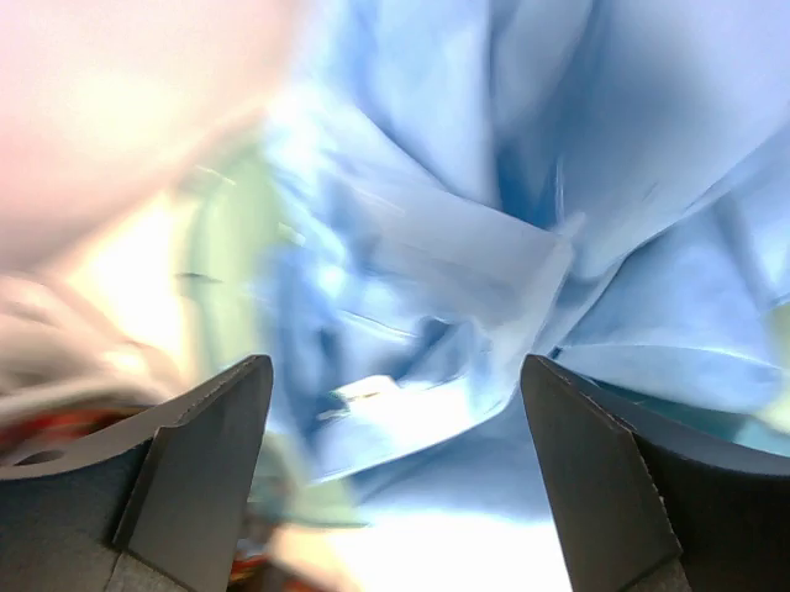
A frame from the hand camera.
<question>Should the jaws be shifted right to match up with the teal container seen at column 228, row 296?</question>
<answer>no</answer>
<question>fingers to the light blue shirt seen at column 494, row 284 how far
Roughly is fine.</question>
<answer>4 inches</answer>
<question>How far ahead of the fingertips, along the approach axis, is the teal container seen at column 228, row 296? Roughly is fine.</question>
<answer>6 inches</answer>
